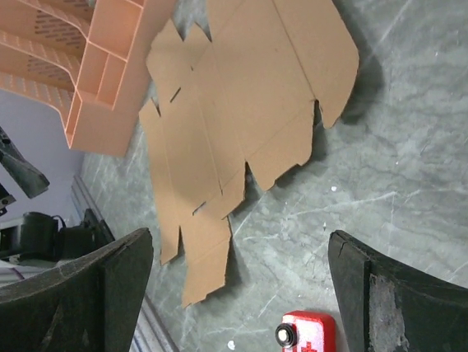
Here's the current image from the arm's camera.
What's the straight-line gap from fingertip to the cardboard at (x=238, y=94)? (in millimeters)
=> 226
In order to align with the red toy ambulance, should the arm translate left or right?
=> right
